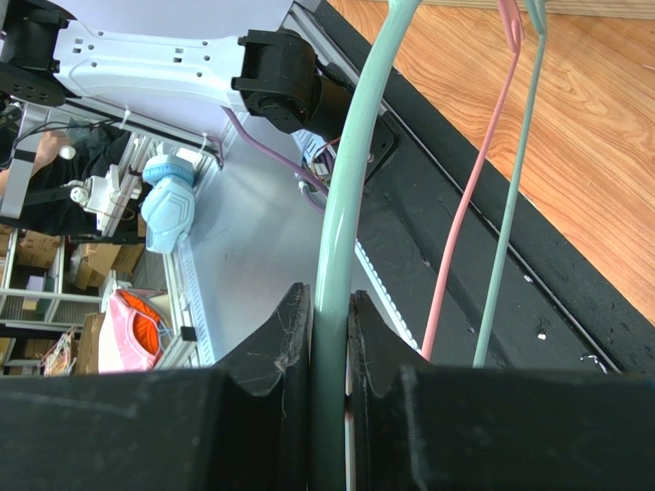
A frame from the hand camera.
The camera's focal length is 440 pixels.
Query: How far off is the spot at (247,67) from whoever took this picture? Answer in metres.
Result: 0.436 metres.
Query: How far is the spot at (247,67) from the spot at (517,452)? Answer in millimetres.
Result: 458 millimetres.
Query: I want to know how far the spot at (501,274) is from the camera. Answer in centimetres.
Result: 35.4 centimetres.
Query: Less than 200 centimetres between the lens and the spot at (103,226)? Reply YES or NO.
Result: YES.
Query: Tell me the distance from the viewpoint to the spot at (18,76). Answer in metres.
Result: 0.432 metres.
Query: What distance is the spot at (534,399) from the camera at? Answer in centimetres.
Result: 3.2 centimetres.
